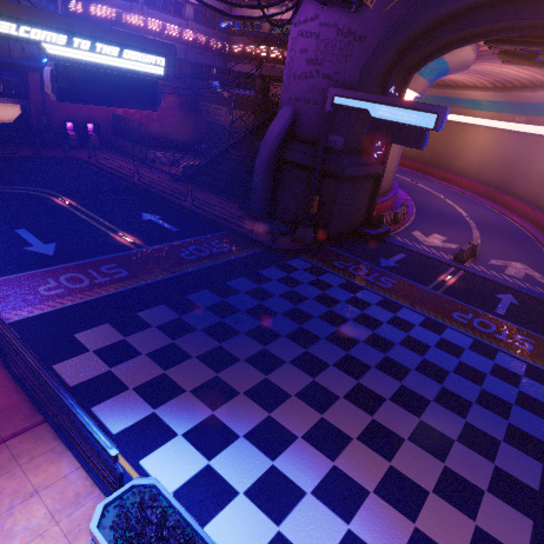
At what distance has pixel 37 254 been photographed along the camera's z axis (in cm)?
1440

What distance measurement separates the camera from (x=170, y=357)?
33.6ft

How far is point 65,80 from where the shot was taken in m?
8.54

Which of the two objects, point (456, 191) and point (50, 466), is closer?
point (50, 466)

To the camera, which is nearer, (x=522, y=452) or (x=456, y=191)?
(x=522, y=452)

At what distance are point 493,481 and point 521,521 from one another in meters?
0.86

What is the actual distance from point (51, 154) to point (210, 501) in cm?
2821

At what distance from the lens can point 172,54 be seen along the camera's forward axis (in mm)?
10061

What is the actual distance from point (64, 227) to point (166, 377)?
10.8 meters

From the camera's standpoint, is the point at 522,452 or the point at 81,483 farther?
the point at 522,452

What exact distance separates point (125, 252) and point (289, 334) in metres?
7.92

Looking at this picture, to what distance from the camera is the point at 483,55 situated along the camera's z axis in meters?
25.5

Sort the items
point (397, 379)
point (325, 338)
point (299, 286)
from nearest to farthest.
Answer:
point (397, 379)
point (325, 338)
point (299, 286)

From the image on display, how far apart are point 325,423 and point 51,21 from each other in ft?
34.1

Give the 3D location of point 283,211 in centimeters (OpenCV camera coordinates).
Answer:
(73, -353, 2189)

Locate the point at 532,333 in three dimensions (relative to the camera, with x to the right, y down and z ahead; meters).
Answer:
(10.42, 2.46, 14.30)

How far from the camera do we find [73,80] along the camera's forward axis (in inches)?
340

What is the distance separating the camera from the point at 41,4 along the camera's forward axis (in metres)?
26.3

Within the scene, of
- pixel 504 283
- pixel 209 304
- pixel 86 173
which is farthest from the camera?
pixel 86 173

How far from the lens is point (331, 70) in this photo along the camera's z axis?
1836cm

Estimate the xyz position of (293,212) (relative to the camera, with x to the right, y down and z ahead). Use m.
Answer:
(1.32, -3.39, 21.40)

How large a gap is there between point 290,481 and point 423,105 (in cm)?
1353

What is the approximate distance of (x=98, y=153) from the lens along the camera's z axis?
30.6m
